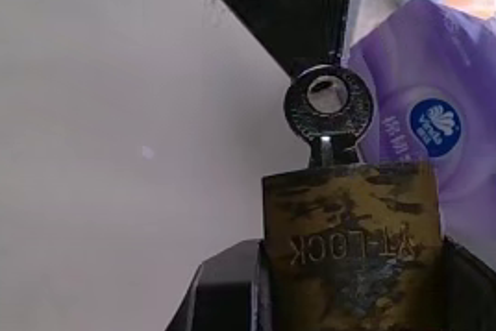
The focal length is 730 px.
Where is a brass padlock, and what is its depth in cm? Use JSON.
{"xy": [354, 230], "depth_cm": 9.4}
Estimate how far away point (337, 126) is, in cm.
10.9
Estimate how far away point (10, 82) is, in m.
0.234
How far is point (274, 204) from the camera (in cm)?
9.9
